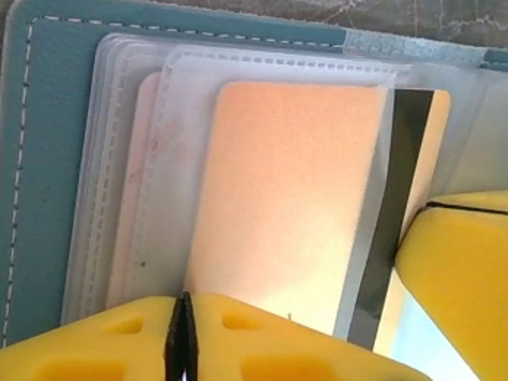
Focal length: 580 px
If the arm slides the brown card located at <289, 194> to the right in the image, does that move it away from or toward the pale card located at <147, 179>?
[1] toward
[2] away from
2
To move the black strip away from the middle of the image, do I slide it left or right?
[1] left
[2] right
2
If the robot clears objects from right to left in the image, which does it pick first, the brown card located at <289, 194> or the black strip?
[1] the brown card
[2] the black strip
2
